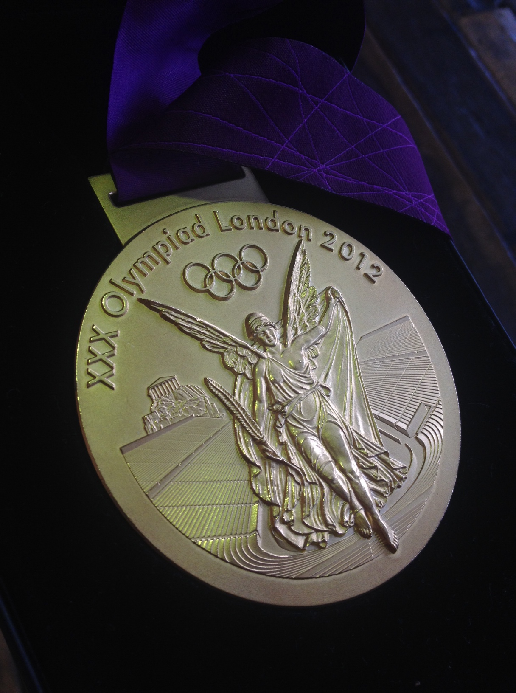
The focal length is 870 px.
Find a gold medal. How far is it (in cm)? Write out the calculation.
Pixel: (268, 404)
Opposite edges: (143, 232), (393, 573)
Size in the image = √((393 - 143)² + (573 - 232)²) = 423 px
Physical size ≈ 8.0 cm
Distance = focal length · physical size / size in the image = 870 · 8.0 / 423 = 16.5 cm
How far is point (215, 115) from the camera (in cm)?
18.3
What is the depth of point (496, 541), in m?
0.175
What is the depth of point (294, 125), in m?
0.190
